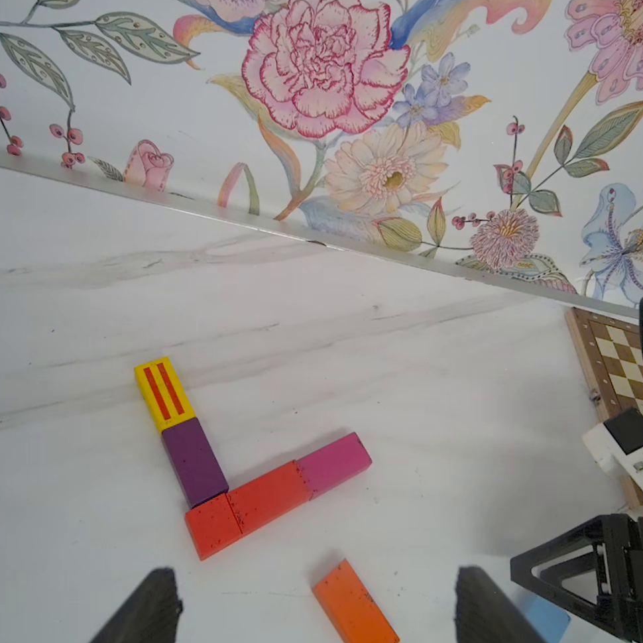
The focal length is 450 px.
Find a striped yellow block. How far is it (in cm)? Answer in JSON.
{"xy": [158, 378], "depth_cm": 35.7}
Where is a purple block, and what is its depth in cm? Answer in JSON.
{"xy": [201, 478], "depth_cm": 32.4}
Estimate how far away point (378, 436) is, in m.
0.401
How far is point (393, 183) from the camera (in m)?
0.529
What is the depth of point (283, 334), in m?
0.436
